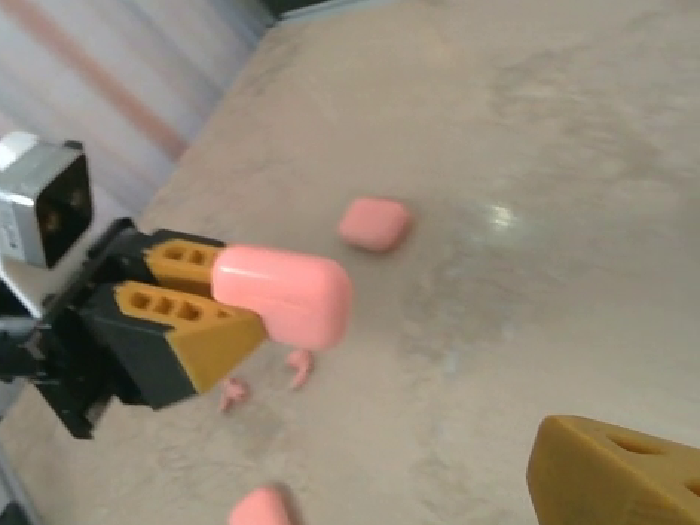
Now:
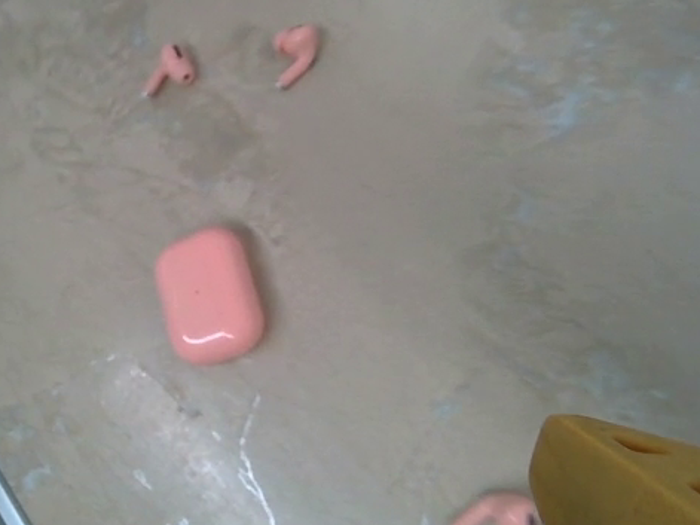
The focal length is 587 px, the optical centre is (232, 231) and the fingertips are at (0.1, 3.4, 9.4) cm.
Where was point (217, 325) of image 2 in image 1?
out of view
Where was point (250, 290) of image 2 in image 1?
out of view
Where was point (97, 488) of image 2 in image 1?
out of view
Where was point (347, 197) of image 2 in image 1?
[339, 449]
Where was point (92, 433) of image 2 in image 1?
out of view
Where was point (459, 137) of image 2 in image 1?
[397, 394]
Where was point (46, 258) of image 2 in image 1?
out of view
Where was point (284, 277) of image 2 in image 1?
[310, 513]
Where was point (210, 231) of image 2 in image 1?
[259, 488]
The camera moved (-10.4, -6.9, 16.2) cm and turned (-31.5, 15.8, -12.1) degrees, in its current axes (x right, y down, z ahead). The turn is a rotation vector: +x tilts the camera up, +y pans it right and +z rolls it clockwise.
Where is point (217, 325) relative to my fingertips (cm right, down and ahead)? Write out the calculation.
In image 1: out of view, so can't triangulate
Depth by eye ≈ 25.3 cm
Right of the camera = (x - centre x) · depth / focal length = (217 - 232) · 25.3 / 587 = -0.6 cm
Down from the camera = (y - centre y) · depth / focal length = (325 - 231) · 25.3 / 587 = 4.1 cm
Offset = (right, down, depth) - fingertips = (-0.6, 4.1, 25.3) - (0.1, 3.4, 9.4) = (-0.7, 0.7, 15.9) cm
Would the fingertips close on that exact spot? no
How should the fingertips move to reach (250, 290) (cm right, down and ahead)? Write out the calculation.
In image 1: out of view, so can't triangulate
Depth by eye ≈ 25.9 cm
Right of the camera = (x - centre x) · depth / focal length = (250 - 232) · 25.9 / 587 = 0.8 cm
Down from the camera = (y - centre y) · depth / focal length = (290 - 231) · 25.9 / 587 = 2.6 cm
Offset = (right, down, depth) - fingertips = (0.8, 2.6, 25.9) - (0.1, 3.4, 9.4) = (0.7, -0.8, 16.5) cm
Would the fingertips close on that exact spot? no
